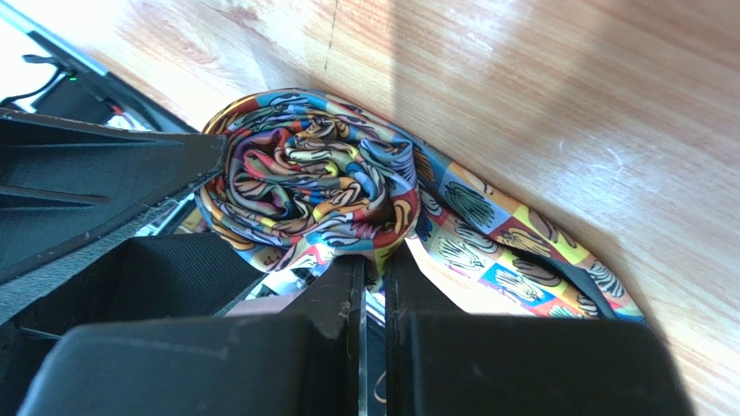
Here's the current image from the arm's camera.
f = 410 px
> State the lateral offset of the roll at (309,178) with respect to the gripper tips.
left by 21 mm
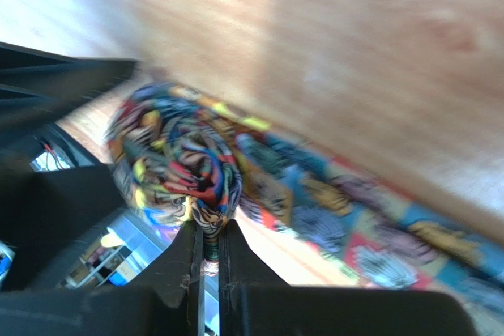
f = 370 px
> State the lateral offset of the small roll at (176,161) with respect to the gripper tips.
left by 13 mm
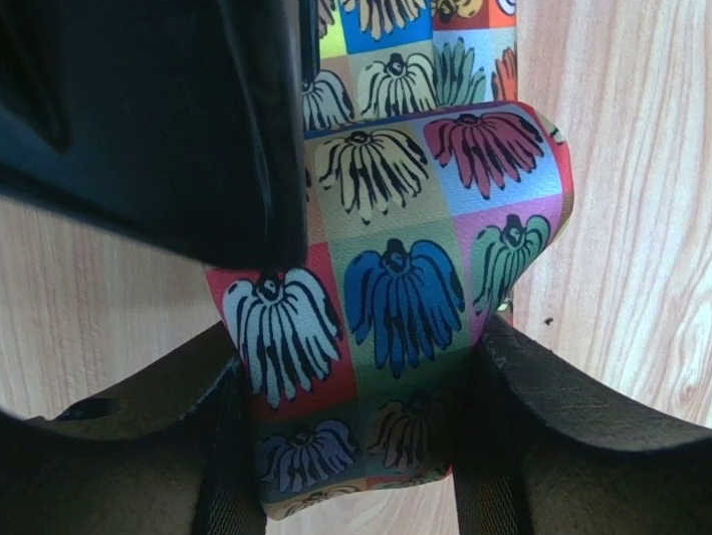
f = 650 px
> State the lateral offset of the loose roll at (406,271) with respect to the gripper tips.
right by 7 mm
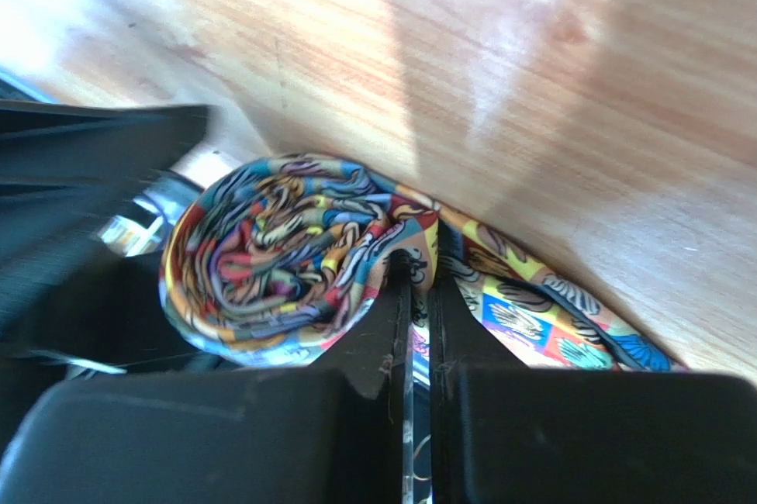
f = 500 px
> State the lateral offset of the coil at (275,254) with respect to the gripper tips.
left by 41 mm
